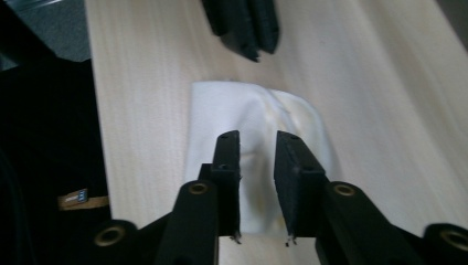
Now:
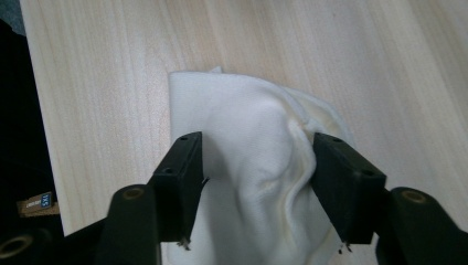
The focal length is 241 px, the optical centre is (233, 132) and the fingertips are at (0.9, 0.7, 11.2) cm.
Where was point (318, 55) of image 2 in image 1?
[310, 71]
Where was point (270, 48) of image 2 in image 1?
[275, 66]
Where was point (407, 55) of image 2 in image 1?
[378, 71]
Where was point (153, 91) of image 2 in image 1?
[183, 97]
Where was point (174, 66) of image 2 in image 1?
[200, 79]
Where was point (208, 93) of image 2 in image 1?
[217, 97]
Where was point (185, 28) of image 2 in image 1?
[210, 51]
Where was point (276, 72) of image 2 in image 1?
[278, 83]
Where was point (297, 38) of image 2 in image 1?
[294, 59]
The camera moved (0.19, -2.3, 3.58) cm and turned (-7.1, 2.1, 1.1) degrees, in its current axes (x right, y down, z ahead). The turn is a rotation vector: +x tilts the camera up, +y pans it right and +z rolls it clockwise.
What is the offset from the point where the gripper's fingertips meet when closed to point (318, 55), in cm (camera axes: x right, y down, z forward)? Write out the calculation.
In image 1: (310, 71)
Lens distortion: small
Corrected for the turn = (310, 71) rotated by (7.1, -2.1, -1.1) degrees = (302, 37)
Disparity in y = 37 − 55 = -18 px
Pixels from centre = 37 − 132 = -95 px
Depth = (focal length × move down − pixels from centre × move ahead) / disparity = (241 × (-2.3) − (-95) × 3.58) / (-18) = (-554.3 − (-340.1)) / (-18) = -214.2 / (-18) = 11.9 cm
Right of the camera = (x − centre x) × depth / focal length = (318 − 233) × 11.9 / 241 = 4.2 cm
Down from the camera = (y − centre y) × depth / focal length = (55 − 132) × 11.9 / 241 = -3.8 cm
From the fingertips = (right, down, depth) − fingertips = (4.2, -3.8, 11.9) − (0.9, 0.7, 11.2) = (3.3, -4.5, 0.7) cm
Between the fingers? no
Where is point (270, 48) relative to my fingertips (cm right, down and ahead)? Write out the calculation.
In image 1: (275, 66)
Lens distortion: small
Corrected for the turn = (275, 66) rotated by (7.1, -2.1, -1.1) degrees = (266, 32)
Disparity in y = 32 − 48 = -16 px
Pixels from centre = 32 − 132 = -100 px
Depth = (focal length × move down − pixels from centre × move ahead) / disparity = (241 × (-2.3) − (-100) × 3.58) / (-16) = (-554.3 − (-358)) / (-16) = -196.3 / (-16) = 12.3 cm
Right of the camera = (x − centre x) × depth / focal length = (270 − 233) × 12.3 / 241 = 1.9 cm
Down from the camera = (y − centre y) × depth / focal length = (48 − 132) × 12.3 / 241 = -4.3 cm
From the fingertips = (right, down, depth) − fingertips = (1.9, -4.3, 12.3) − (0.9, 0.7, 11.2) = (1.0, -5.0, 1.1) cm
Between the fingers? no
